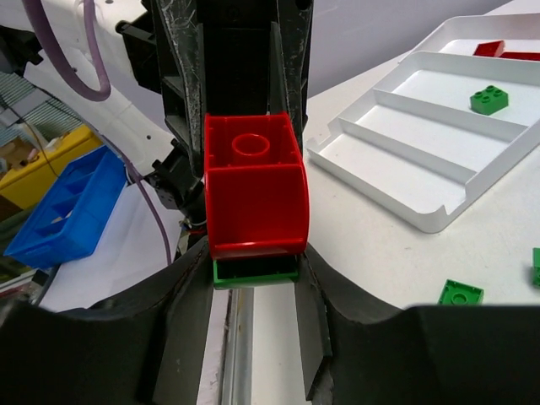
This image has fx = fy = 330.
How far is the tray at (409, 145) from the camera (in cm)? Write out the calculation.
True span ≈ 27.2 cm
Edges: (365, 194), (515, 59)
Span in the image = √((515 - 365)² + (194 - 59)²) = 202 px
Distance from the camera = focal length × true span / span in the image = 330 × 27.2 / 202 = 44.4 cm
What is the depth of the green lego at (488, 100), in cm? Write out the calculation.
True span ≈ 3.6 cm
Edges: (483, 89), (494, 112)
Span in the image = √((494 - 483)² + (112 - 89)²) = 25 px
Distance from the camera = focal length × true span / span in the image = 330 × 3.6 / 25 = 47.5 cm
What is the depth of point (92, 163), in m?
0.942
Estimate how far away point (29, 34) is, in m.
0.379
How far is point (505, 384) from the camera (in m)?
0.029
